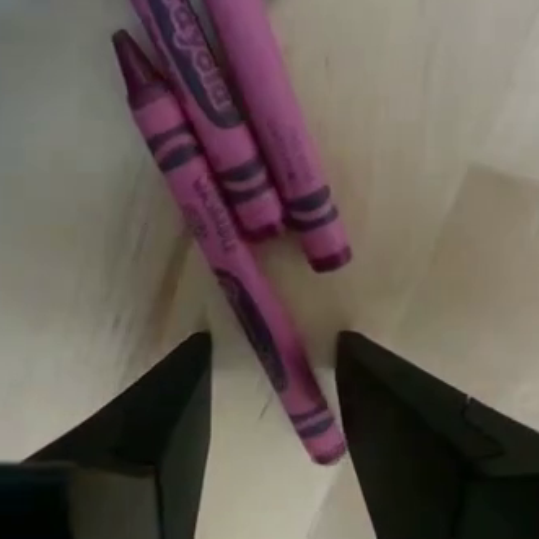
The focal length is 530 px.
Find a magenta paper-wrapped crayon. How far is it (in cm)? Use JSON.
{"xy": [162, 124], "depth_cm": 8.9}
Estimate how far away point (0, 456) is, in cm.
11.9
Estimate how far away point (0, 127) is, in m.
0.095
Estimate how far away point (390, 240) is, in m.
0.102
